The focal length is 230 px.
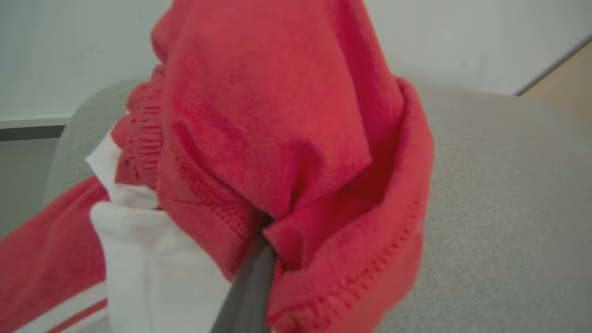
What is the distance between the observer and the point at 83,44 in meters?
0.33

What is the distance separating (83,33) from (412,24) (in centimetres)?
54.4

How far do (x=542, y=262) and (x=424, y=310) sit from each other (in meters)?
0.13

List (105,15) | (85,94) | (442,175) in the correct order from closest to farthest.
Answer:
(442,175), (105,15), (85,94)

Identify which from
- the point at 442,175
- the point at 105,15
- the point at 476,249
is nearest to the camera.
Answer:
the point at 476,249

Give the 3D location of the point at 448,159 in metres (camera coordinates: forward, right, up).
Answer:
(0.204, 0.138, 0.023)

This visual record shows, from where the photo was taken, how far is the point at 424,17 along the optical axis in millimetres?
396

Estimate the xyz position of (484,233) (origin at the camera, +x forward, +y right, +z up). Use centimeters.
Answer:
(16.4, 14.0, -3.7)

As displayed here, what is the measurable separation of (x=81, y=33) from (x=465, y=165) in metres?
0.54

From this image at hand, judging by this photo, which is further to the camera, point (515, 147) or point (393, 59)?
point (393, 59)

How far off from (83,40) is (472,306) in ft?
1.84

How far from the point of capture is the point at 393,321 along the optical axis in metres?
0.12

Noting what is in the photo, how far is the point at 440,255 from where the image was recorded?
0.15m

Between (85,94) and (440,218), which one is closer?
(440,218)

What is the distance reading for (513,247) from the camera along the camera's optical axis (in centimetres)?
16.5

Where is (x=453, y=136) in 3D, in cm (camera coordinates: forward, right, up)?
(23.5, 16.5, 5.1)

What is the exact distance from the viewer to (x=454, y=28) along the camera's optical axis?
16.37 inches

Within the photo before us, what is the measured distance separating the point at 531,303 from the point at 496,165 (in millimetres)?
126

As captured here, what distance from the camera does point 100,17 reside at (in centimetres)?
31.0

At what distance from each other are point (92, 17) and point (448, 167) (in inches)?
19.60

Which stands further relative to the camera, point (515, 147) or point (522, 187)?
point (515, 147)

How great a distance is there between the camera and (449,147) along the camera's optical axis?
0.712ft

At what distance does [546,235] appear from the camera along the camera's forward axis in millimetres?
183
